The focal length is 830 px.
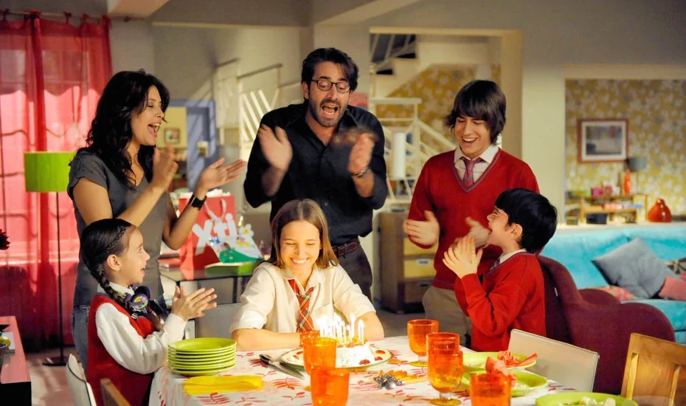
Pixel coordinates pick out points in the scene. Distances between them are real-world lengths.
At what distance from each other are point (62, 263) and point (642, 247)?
4.09 meters

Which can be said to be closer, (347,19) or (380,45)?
(347,19)

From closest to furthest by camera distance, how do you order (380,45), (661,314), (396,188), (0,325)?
(0,325), (661,314), (396,188), (380,45)

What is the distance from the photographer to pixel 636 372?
2.22 metres

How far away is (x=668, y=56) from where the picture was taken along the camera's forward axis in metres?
7.28

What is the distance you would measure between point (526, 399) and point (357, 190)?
118cm

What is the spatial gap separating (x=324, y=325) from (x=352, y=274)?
53cm

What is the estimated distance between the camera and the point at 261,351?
243 cm

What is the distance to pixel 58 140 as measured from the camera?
5945 millimetres

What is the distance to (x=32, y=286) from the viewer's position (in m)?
5.89

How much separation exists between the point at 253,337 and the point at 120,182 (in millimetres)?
644

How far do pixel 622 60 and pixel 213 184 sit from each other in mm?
5341

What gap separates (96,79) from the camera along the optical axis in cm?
600

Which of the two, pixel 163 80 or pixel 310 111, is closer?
pixel 310 111

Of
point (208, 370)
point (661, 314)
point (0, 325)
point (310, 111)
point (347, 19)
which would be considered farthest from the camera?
point (347, 19)

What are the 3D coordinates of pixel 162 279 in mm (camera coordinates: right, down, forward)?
(-1185, 502, 5461)

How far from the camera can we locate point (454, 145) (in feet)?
32.0

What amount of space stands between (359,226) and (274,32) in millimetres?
6648

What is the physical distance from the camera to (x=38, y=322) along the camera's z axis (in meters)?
5.91

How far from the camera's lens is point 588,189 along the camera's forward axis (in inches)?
387

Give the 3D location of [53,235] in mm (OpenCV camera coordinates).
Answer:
(-2073, 230, 5949)

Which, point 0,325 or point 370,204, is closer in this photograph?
point 370,204

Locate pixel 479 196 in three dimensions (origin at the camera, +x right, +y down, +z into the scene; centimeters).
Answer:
(47, -2, 285)
